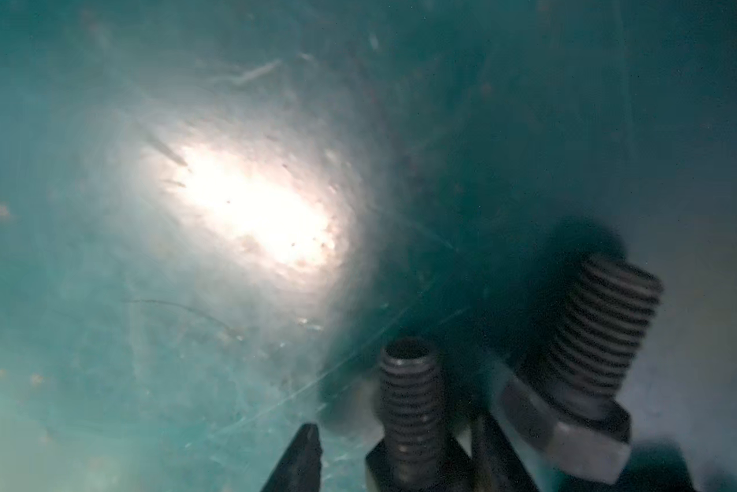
How long is the short black screw at x=578, y=373?
[A] 0.011m
[B] 0.027m
[C] 0.017m
=> B
From where this photo was taken, how far away is the short black screw at x=578, y=373?
[A] 0.179m
[B] 0.285m
[C] 0.113m
[D] 0.071m
=> D
